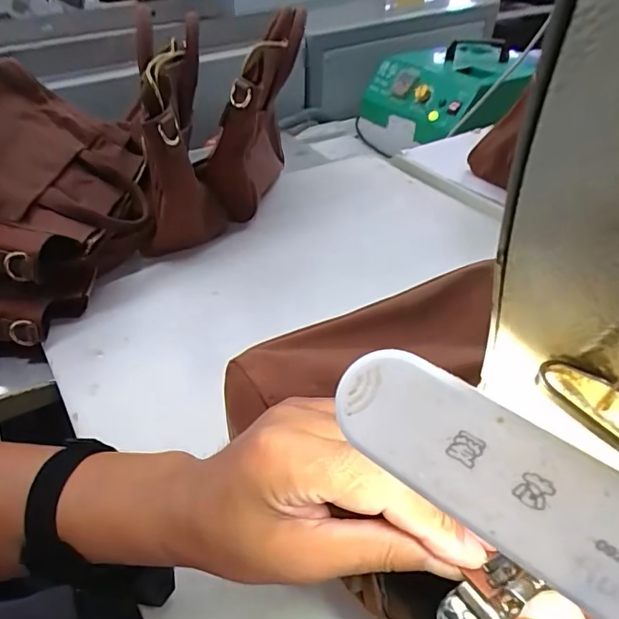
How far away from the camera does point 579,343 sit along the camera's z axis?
0.309 ft

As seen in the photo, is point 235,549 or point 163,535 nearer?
point 235,549

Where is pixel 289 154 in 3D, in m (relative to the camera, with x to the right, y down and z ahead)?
(-0.040, -0.278, 0.918)

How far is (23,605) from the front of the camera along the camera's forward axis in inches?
14.85

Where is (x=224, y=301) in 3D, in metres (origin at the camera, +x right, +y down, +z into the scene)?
(-0.098, -0.008, 0.553)

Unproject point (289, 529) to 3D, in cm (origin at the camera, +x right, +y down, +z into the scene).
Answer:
(-0.9, 9.2, 19.7)

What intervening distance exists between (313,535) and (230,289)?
398mm

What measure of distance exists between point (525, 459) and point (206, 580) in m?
0.280

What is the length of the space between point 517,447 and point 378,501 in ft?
0.322

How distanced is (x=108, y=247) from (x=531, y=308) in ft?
1.720

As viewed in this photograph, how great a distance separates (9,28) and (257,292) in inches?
54.08

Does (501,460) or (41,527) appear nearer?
(501,460)

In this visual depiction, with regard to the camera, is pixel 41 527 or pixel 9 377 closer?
pixel 41 527

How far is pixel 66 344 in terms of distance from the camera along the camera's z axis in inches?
18.75

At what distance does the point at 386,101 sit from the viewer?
4.231ft

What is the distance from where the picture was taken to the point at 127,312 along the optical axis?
514 millimetres

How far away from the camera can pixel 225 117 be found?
0.584 metres

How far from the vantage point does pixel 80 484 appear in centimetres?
24.4

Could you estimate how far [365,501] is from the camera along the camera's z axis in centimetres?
17.8

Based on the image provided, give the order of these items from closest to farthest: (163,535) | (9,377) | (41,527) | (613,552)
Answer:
(613,552) → (163,535) → (41,527) → (9,377)

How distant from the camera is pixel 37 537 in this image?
9.58 inches

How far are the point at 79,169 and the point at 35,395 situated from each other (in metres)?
0.276

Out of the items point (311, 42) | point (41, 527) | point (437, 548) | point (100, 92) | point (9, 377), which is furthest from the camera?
point (311, 42)
